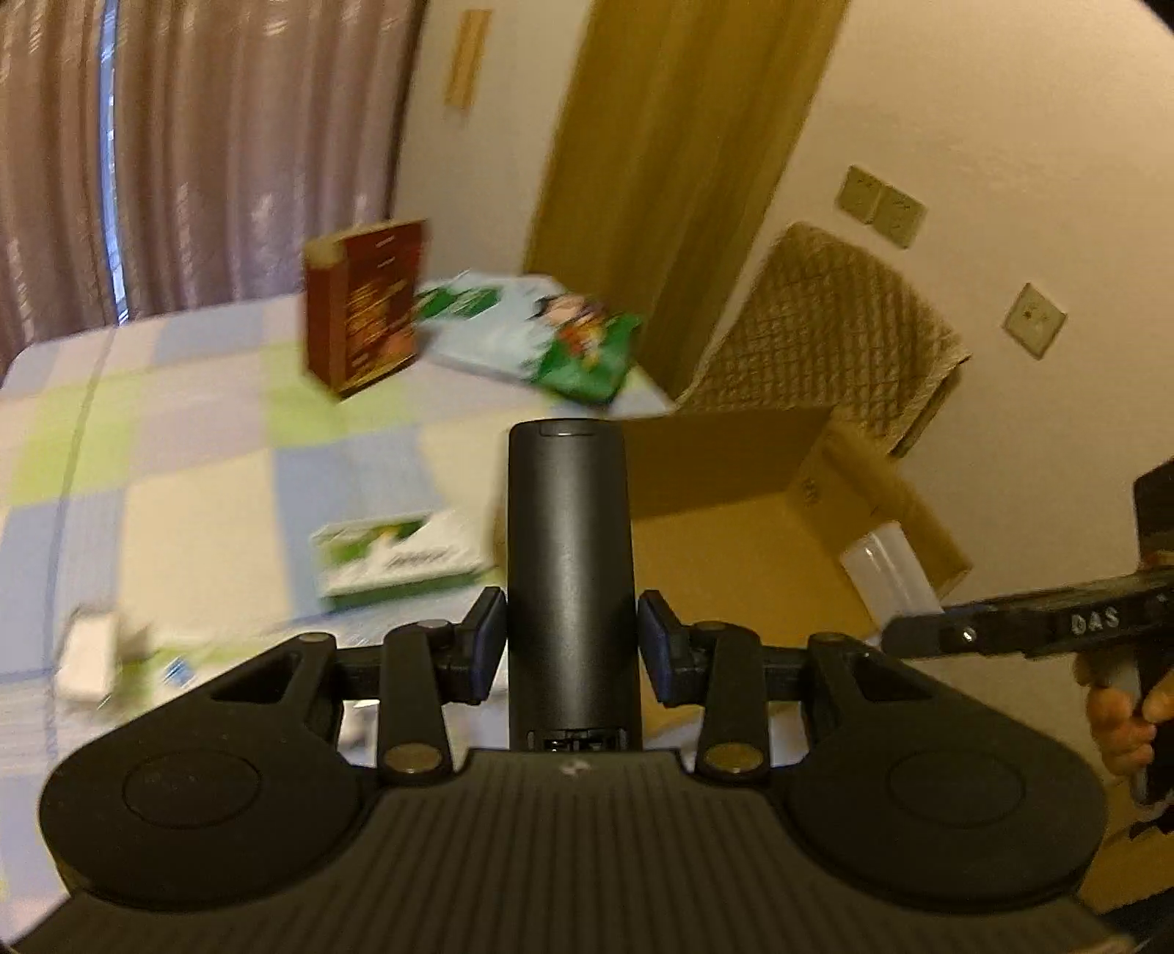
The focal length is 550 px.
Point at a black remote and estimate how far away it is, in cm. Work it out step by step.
Location: (569, 580)
Edge pixels: (507, 586), (634, 584)
Size in the image = sqrt((634 - 507)**2 + (586 - 584)**2) = 127 px
True size ~ 3.3 cm
Depth = focal length * true size / size in the image = 550 * 3.3 / 127 = 14.3 cm
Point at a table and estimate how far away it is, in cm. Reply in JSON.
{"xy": [184, 456], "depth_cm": 40.1}
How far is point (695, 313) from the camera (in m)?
1.083
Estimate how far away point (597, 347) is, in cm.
56.7
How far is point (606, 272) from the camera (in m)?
0.887
